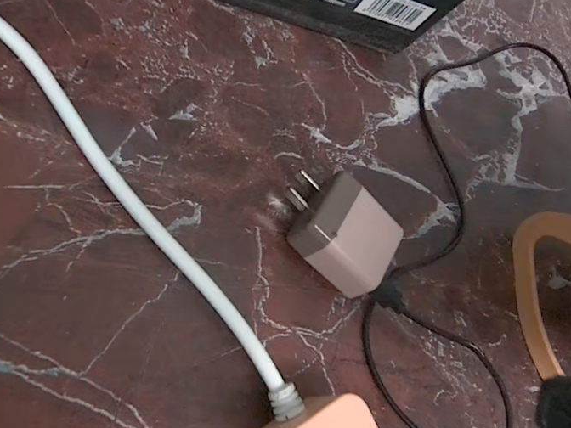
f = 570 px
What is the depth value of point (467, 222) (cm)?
36 cm
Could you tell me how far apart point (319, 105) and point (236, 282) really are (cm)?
12 cm
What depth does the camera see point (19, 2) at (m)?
0.26 m
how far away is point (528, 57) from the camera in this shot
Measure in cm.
45 cm
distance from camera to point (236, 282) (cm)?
27 cm
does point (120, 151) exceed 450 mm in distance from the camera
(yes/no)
No
